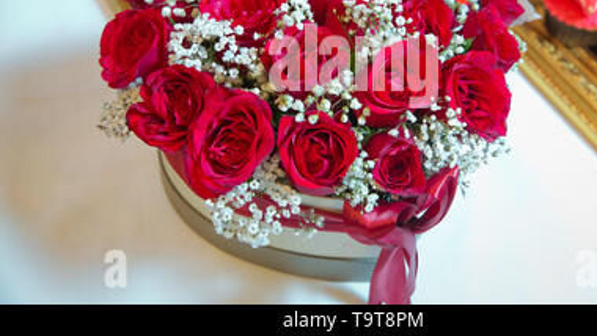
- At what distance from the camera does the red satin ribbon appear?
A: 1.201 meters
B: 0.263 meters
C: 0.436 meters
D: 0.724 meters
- D
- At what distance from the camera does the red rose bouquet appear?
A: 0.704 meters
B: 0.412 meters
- A
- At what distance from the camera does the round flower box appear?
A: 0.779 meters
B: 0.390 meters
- A
